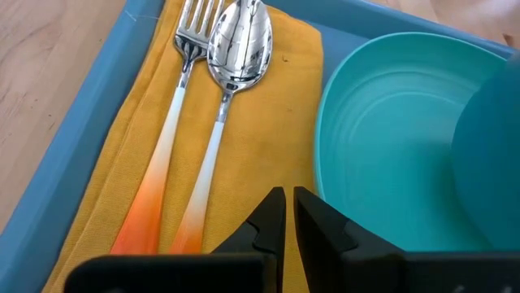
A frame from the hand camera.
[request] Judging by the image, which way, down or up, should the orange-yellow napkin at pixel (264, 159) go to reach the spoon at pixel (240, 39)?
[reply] up
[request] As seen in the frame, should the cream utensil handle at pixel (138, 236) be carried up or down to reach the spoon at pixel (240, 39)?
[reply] up
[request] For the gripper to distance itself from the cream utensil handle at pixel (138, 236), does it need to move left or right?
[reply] right
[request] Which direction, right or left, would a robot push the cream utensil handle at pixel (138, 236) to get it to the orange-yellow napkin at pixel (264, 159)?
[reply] right
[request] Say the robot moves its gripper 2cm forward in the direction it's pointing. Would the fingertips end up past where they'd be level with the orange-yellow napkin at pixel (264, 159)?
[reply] no
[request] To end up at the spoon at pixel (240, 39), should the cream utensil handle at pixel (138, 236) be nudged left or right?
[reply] right
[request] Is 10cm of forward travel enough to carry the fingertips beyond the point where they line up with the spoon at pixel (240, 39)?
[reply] yes
